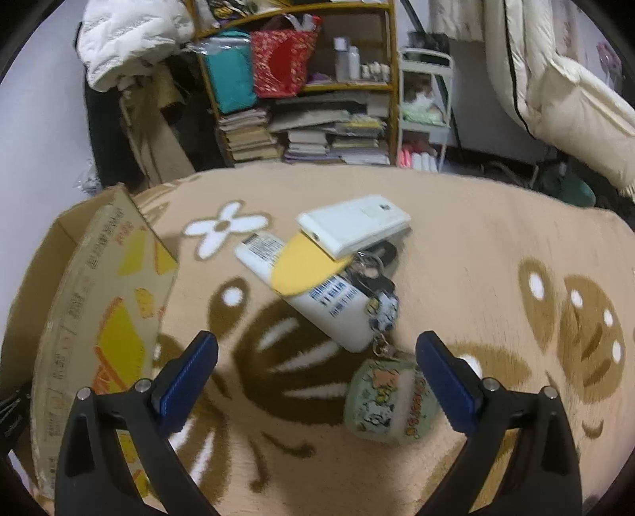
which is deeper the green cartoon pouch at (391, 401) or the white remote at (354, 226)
The white remote.
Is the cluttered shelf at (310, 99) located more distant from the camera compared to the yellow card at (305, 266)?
Yep.
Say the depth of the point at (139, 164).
0.724 metres.
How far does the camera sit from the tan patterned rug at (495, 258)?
0.197 metres.
